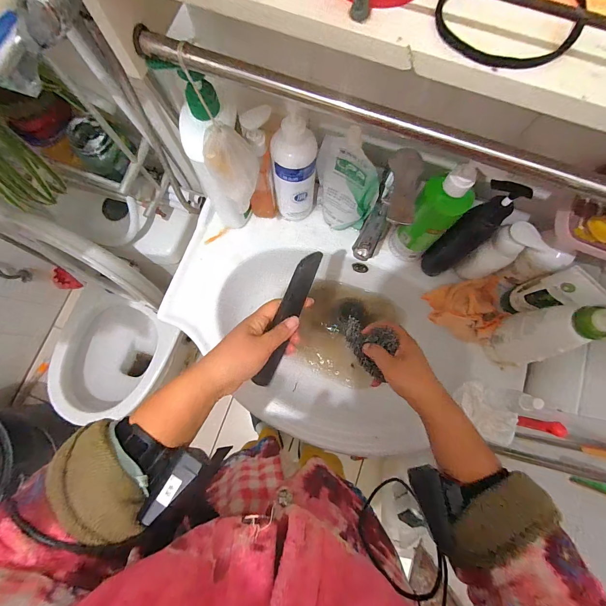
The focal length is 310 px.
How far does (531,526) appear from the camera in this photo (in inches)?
10.90

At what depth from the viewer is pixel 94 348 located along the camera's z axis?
108.7 centimetres

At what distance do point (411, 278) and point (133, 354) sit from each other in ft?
3.639

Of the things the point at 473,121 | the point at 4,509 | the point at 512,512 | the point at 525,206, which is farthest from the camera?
the point at 525,206

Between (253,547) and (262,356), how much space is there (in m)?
0.166

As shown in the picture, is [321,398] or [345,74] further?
[321,398]

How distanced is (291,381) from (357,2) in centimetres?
50.7

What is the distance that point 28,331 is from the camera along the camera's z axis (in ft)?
4.298

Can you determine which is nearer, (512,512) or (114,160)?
(512,512)

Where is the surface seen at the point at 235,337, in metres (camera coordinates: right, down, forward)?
(-0.076, 0.039, 0.344)

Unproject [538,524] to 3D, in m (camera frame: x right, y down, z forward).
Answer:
(0.214, 0.201, 0.277)

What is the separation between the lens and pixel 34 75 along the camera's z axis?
15.12 inches

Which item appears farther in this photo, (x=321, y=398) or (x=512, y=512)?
(x=321, y=398)

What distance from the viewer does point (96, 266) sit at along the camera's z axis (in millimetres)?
653

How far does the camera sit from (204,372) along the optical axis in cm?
31.9

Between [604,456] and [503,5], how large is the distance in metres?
0.844

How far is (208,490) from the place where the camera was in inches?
17.53

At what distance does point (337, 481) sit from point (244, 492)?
0.146 m

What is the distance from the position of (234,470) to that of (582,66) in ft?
1.783

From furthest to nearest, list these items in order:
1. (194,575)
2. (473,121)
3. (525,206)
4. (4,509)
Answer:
(525,206), (473,121), (4,509), (194,575)

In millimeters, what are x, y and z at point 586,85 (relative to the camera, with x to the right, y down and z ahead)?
(166, -127, 179)

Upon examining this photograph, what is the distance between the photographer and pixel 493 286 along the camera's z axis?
0.521m

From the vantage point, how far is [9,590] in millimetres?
218
